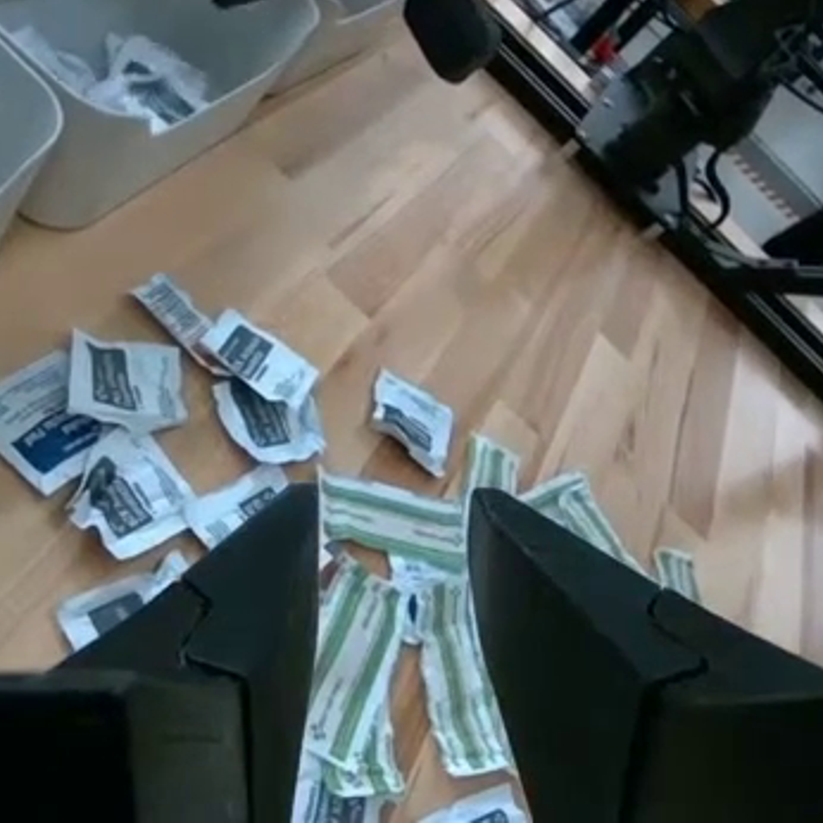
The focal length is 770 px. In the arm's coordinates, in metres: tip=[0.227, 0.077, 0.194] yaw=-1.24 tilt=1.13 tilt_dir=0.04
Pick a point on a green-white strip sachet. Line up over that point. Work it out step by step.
Green-white strip sachet: at (362, 619)
Going straight down, the gripper lands at: (43, 808)
Offset right in the image ~ 0.115 m
Offset up in the image ~ 0.085 m
Image right, in the arm's axes = (cos(yaw), sin(yaw)) = (cos(-1.24), sin(-1.24)) = (0.325, -0.946)
Image up, in the arm's axes = (-sin(yaw), cos(yaw)) = (0.946, 0.325)
Move = offset right * image right + offset up * image up = 0.115 * (0.325, -0.946) + 0.085 * (0.946, 0.325) = (0.118, -0.081) m
Goal = tip + move = (0.227, 0.077) + (0.118, -0.081) = (0.345, -0.004) m
Length of the move = sqrt(0.118**2 + (-0.081)**2) = 0.143 m
Lined up to begin with (within 0.02 m)? 0.143 >= 0.02, so no
